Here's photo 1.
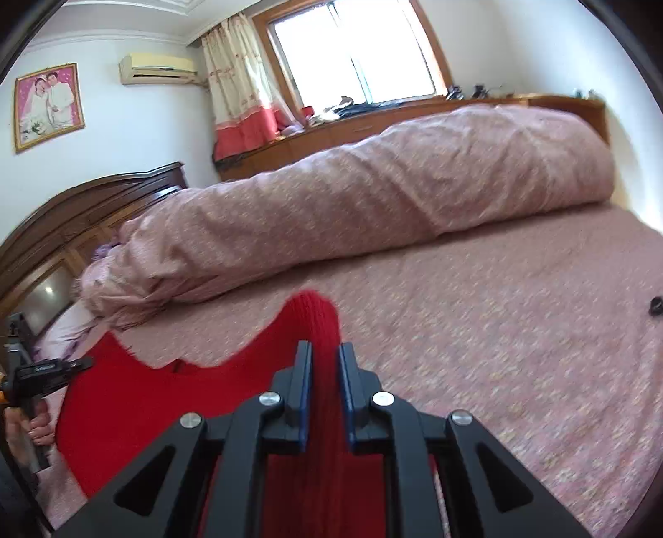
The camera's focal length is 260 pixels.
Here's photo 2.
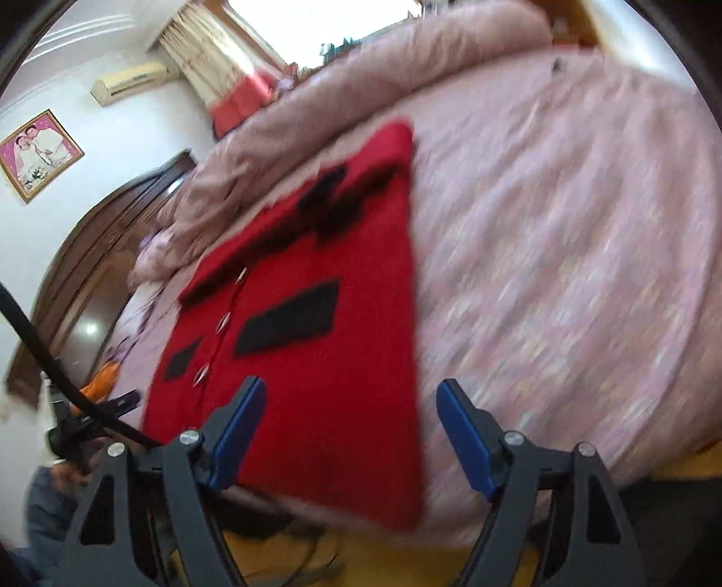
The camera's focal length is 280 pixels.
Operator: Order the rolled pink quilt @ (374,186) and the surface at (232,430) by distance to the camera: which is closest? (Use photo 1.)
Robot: the surface at (232,430)
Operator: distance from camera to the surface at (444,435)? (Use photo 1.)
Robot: 0.061 m
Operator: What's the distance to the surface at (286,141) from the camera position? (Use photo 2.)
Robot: 0.539 m
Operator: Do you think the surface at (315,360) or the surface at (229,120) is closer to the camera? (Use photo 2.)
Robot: the surface at (315,360)
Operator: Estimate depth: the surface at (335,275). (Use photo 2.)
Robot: 0.212 m
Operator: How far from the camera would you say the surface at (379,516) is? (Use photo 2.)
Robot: 0.100 m
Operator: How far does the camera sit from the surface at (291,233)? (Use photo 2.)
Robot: 0.305 m
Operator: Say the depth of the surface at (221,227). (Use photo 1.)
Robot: 0.374 m
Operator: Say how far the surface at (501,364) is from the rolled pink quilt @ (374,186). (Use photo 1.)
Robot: 0.268 m
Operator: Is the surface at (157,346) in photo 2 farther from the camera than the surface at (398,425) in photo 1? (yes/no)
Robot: yes
